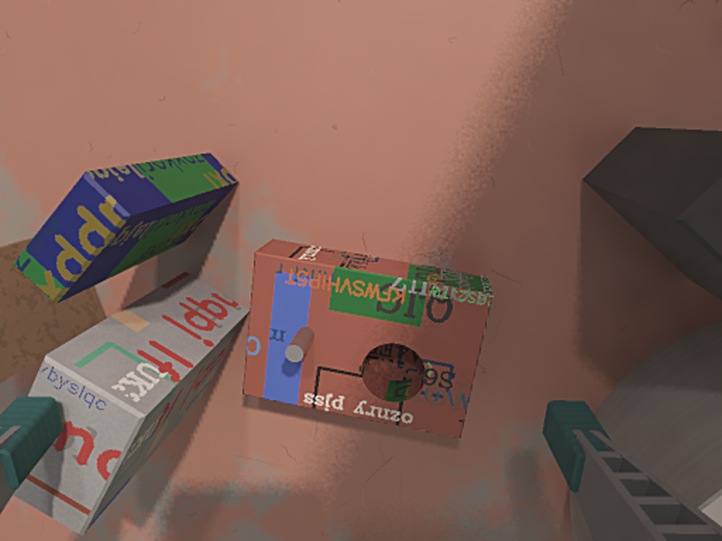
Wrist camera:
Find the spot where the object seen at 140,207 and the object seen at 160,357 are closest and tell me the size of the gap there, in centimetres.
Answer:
approx. 1.0cm
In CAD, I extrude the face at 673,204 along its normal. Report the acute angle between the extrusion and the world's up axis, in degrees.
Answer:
approx. 90°
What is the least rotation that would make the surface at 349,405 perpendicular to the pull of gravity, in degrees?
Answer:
approx. 0°
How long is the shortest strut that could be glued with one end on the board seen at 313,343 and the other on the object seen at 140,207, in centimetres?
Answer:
approx. 1.9cm
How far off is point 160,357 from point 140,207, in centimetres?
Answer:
approx. 4.0cm
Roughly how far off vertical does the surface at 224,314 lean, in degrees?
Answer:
approx. 0°
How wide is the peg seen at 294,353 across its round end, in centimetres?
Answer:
approx. 0.5cm
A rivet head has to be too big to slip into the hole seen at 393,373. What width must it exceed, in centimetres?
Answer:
approx. 1.9cm
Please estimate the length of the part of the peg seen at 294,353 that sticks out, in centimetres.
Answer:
approx. 1.3cm
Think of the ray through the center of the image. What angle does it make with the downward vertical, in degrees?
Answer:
approx. 18°
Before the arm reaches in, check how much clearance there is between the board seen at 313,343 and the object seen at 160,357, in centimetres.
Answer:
approx. 0.5cm
